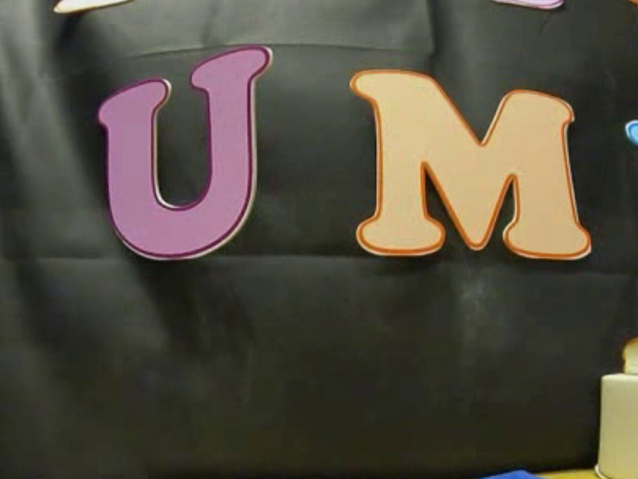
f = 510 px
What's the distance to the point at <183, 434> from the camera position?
About 58.3 centimetres.
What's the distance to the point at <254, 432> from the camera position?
About 58.5 centimetres.
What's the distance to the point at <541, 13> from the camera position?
About 80.9 centimetres.
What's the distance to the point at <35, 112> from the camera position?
About 71.8 centimetres.
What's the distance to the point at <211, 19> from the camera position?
About 78.0 centimetres.
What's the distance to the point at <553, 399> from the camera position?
About 59.1 centimetres.
